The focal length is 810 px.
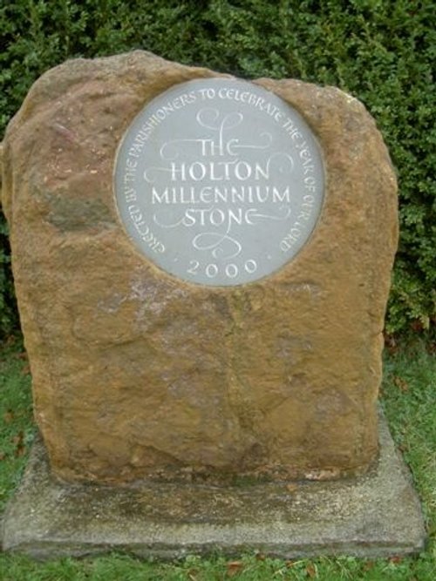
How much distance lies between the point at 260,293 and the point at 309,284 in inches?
7.0

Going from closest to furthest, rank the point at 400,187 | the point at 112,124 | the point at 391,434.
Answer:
the point at 112,124 → the point at 391,434 → the point at 400,187

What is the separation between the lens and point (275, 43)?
13.5 ft

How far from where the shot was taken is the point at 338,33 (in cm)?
403

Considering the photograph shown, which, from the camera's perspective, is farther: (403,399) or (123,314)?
(403,399)

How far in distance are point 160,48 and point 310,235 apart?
1.87 m

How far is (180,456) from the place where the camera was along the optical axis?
3.08 meters

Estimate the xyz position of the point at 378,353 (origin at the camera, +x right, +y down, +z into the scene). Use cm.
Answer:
(60, 24, 302)

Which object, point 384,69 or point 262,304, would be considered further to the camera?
point 384,69

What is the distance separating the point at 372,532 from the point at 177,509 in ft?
2.32

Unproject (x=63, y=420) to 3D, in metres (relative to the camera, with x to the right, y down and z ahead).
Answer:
(-0.58, 0.49, 3.03)

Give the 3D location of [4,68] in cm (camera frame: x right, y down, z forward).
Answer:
(-113, -118, 427)

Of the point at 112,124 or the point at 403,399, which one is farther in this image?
the point at 403,399

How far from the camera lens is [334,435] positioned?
3070 millimetres

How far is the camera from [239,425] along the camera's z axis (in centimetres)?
302

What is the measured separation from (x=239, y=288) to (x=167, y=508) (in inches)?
33.6

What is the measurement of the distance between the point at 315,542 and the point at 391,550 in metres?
0.27

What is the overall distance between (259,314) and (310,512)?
0.75 metres

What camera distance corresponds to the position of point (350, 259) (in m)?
2.86

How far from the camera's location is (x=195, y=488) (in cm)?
308

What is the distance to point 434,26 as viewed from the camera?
405cm

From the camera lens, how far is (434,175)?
419 centimetres

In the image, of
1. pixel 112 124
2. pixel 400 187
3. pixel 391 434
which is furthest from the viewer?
pixel 400 187
